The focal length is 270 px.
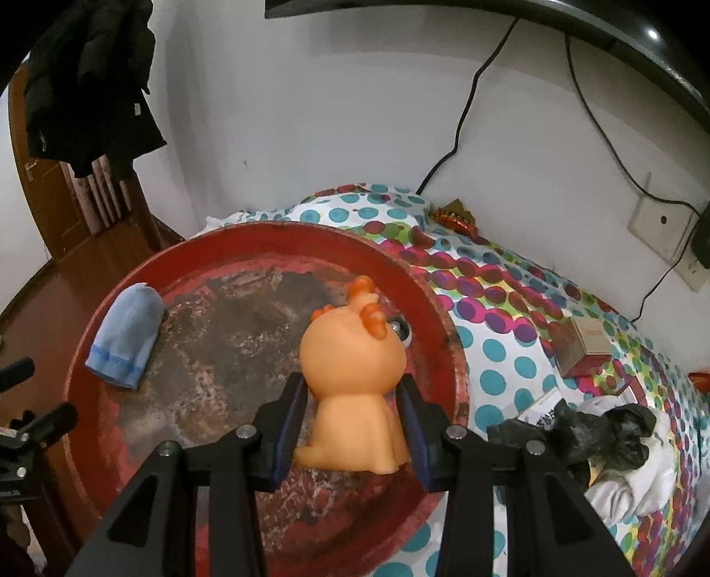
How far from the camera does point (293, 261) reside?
0.29m

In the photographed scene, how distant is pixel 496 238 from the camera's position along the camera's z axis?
1.095 feet

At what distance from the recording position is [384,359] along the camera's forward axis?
98 mm

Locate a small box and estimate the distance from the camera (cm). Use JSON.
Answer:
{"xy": [581, 342], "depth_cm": 16.9}

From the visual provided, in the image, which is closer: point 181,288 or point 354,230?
point 181,288

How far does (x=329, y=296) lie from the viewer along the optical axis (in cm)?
25.3

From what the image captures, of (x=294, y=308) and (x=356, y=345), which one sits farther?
(x=294, y=308)

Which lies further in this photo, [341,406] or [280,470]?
[341,406]

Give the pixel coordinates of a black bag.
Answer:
(599, 431)

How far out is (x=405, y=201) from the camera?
0.34 m

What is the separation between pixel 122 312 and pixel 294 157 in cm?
42.4

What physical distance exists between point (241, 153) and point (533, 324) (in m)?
0.67

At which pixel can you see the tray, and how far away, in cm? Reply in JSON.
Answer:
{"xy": [249, 240], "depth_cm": 28.0}

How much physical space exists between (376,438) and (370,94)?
41.4 centimetres

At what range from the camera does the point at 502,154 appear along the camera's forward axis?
0.26 metres

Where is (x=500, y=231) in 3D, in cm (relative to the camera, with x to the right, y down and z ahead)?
(20.7, -10.3, 32.4)

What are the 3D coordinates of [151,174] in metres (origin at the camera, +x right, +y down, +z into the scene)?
(-1.065, -0.709, 1.047)

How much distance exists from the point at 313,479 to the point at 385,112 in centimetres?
42.5

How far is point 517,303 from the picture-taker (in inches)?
9.69

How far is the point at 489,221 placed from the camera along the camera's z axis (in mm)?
327
